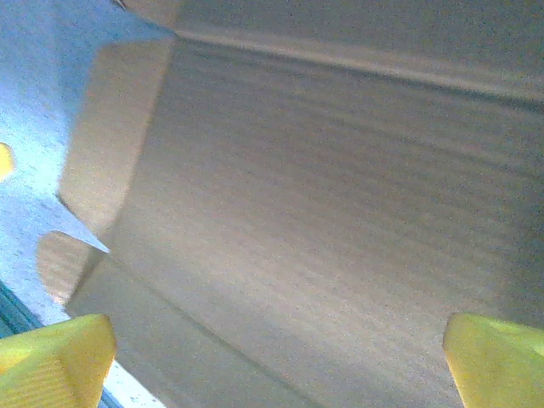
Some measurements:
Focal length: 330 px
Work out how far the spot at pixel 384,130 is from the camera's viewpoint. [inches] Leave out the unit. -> 6.2
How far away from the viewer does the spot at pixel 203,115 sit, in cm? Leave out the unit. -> 21.0
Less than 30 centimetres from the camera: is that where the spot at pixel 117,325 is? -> Yes.
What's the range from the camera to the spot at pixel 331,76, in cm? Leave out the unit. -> 17.3
